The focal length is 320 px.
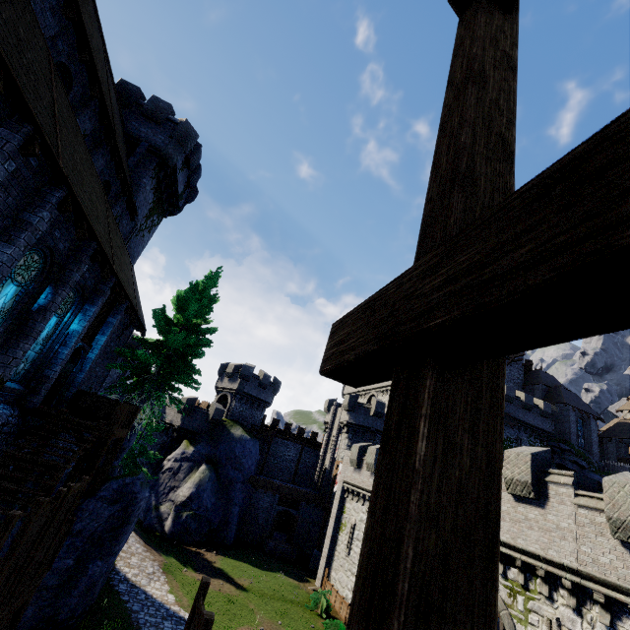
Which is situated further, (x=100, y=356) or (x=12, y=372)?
(x=100, y=356)

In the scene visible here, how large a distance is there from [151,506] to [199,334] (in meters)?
19.5

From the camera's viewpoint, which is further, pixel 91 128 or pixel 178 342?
pixel 178 342

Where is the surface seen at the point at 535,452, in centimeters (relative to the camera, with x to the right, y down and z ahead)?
(970, 606, 1389)

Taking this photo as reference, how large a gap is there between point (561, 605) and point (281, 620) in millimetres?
16074

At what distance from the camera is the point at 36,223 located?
8109 mm

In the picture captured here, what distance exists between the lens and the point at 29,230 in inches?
314

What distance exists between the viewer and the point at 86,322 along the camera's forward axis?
1303 cm

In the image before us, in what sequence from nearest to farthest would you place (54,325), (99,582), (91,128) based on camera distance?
(54,325)
(91,128)
(99,582)

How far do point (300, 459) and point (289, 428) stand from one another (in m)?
4.23

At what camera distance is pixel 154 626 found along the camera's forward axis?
50.6ft

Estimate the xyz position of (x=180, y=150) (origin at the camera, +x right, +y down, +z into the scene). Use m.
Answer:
(-9.68, -11.88, 22.69)

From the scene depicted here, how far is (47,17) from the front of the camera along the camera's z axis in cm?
972

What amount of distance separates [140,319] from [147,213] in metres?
8.73

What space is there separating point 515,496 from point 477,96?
1755 centimetres

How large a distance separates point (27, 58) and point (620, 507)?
2062 centimetres

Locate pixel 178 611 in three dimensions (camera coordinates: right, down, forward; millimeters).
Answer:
(-7452, 16223, 17219)

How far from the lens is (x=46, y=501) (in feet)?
18.3

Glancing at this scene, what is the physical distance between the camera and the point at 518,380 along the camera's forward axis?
4794cm

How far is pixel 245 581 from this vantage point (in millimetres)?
23094

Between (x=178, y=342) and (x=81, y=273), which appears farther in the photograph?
(x=178, y=342)

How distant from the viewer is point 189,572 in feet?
72.5

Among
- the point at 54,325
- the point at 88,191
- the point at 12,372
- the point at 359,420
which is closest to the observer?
the point at 12,372
